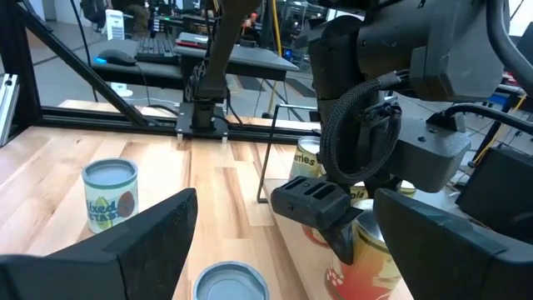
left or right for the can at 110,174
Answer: left
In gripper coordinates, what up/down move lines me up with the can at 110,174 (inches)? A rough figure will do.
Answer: 4 down
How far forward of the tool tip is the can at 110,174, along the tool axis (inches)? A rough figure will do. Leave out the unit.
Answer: 9
